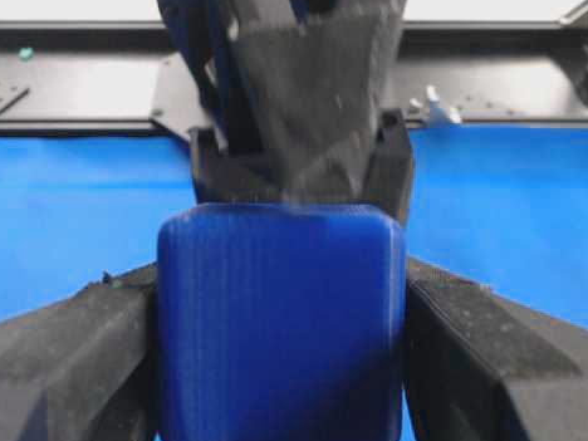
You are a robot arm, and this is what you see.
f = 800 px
Distance of the blue block at [280, 328] from the lens (centimeters)? No need to be exact. Just the number. 15
How far off is the surface at [32, 396] from whoever took this picture (centimeters)? No need to be exact. Just the number. 9
What's the depth of the surface at [215, 390] in this frame (centimeters)? No need to be exact. Just the number. 15
